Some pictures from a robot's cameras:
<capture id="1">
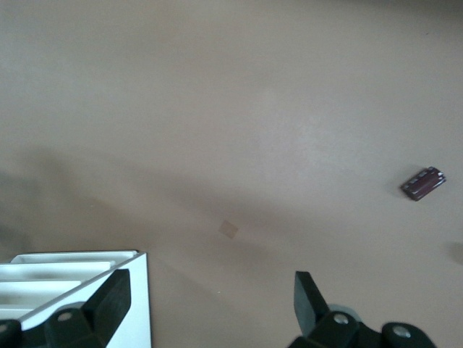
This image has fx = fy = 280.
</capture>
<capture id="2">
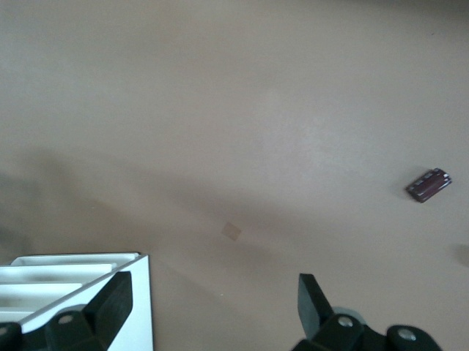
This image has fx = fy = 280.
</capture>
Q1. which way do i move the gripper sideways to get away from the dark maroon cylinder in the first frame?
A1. left

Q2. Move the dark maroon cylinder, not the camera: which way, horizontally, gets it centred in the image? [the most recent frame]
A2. left

